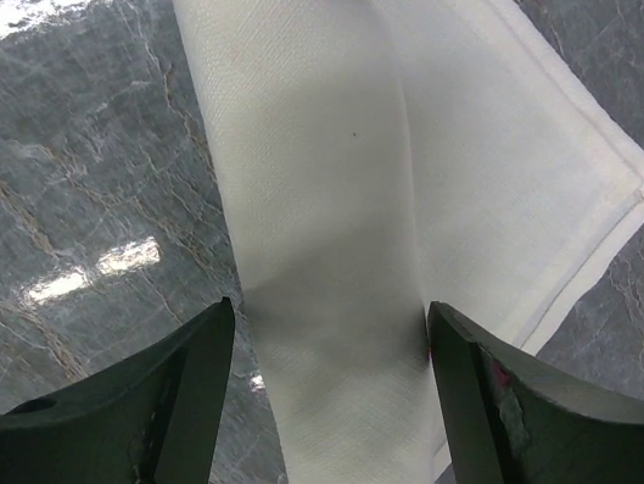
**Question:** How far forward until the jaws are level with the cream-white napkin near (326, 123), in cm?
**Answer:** ~2.1 cm

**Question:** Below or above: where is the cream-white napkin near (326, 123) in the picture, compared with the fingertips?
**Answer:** above

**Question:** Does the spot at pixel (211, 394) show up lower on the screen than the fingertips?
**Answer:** yes

